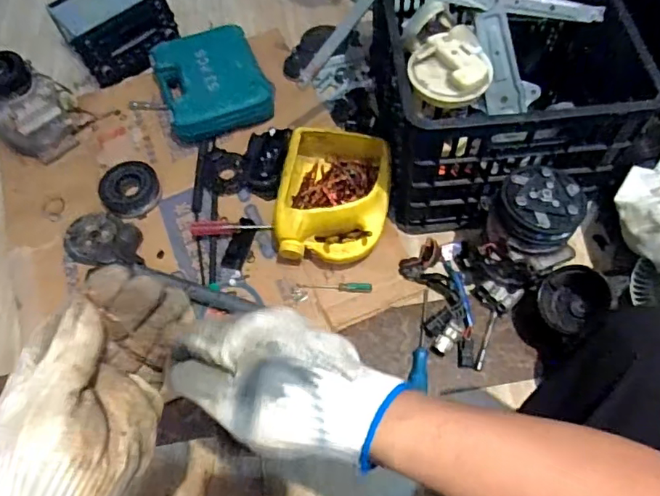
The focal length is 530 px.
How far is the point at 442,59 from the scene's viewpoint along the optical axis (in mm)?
758

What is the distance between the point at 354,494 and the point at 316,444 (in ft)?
1.666

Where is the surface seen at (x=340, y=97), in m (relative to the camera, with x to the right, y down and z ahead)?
(0.021, -0.312, 1.094)

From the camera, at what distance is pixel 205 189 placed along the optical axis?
3.224ft

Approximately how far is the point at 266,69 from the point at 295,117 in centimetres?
17.3

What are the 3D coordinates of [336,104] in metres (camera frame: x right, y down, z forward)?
(0.014, -0.292, 1.075)

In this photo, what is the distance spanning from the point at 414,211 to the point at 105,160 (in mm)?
612

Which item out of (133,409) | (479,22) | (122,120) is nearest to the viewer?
(133,409)

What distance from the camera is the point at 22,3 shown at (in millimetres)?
1332

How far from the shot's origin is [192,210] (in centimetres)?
96.9

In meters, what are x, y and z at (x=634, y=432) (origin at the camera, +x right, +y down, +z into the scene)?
(0.195, 0.118, 0.334)

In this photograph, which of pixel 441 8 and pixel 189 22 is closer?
pixel 441 8

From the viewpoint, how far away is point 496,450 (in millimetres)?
271

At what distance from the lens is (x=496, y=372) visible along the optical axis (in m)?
0.810

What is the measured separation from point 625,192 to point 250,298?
0.618 m

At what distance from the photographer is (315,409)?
0.909 ft

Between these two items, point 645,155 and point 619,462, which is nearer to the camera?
point 619,462

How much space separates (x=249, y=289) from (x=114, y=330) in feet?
1.789

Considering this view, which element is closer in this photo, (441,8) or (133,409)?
(133,409)

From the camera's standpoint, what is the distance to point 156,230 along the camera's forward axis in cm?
95.0

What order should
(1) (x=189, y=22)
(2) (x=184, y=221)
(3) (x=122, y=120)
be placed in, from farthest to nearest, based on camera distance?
(1) (x=189, y=22) → (3) (x=122, y=120) → (2) (x=184, y=221)

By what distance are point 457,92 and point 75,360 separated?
609mm

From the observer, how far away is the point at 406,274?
0.872 metres
